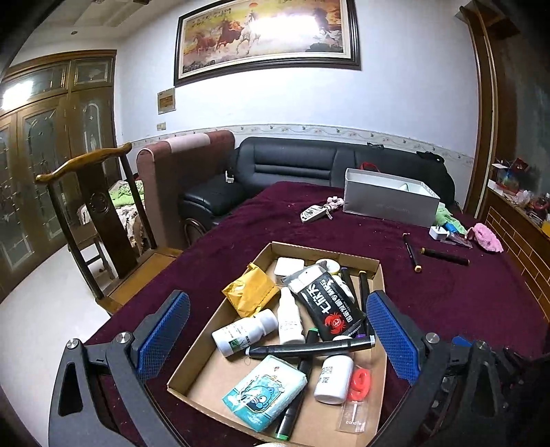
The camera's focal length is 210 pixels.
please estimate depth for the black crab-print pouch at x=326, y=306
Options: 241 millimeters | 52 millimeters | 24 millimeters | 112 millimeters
241 millimeters

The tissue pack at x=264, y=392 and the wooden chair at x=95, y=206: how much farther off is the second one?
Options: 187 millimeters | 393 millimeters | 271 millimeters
393 millimeters

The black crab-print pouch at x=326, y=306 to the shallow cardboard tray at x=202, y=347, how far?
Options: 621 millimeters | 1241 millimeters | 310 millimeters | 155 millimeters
155 millimeters

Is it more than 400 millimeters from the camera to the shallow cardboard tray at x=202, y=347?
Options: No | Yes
No

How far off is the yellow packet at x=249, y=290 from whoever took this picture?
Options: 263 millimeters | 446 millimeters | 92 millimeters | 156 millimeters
263 millimeters

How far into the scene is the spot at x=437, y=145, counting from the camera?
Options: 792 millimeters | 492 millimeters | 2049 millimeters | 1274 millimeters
1274 millimeters

